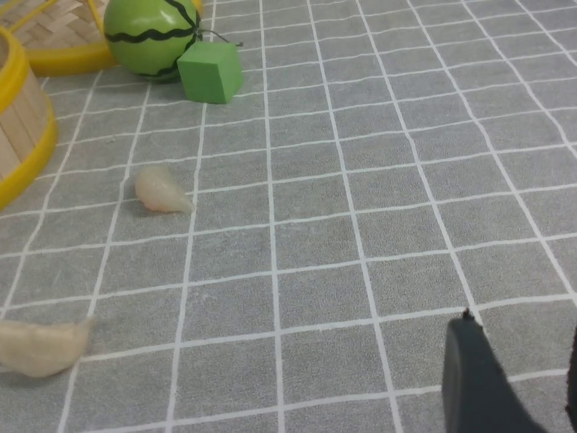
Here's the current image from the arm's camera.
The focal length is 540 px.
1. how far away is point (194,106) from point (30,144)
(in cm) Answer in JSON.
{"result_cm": 12.1}
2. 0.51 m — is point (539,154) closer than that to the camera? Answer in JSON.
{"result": true}
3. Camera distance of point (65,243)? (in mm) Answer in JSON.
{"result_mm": 335}
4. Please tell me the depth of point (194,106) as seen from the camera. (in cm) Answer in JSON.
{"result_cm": 43.7}
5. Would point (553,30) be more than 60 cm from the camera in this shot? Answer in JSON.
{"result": false}
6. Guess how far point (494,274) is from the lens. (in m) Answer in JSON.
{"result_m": 0.279}
